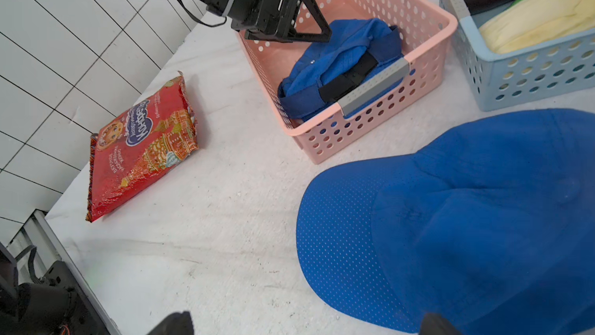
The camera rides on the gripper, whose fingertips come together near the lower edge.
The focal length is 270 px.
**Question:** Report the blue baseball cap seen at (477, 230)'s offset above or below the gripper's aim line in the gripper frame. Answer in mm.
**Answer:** 21 mm down

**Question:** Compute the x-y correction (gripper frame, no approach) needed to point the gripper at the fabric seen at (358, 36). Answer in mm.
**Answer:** 68 mm right, 85 mm up

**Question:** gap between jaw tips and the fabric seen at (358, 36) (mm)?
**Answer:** 344 mm

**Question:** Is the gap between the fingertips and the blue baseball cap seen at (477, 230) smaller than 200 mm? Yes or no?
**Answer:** Yes

